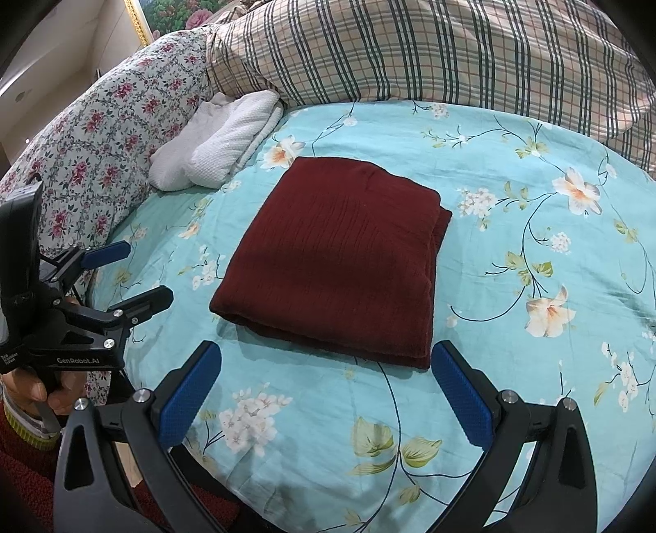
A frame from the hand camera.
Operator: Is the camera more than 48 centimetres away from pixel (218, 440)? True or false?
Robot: False
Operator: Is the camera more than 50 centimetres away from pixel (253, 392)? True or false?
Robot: False
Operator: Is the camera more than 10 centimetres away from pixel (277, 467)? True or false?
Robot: True
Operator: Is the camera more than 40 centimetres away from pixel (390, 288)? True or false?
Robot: False
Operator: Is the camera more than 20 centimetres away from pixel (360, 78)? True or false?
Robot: True
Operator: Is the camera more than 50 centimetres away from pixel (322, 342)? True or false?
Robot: False
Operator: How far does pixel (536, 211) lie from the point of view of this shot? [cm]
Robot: 26.1 centimetres
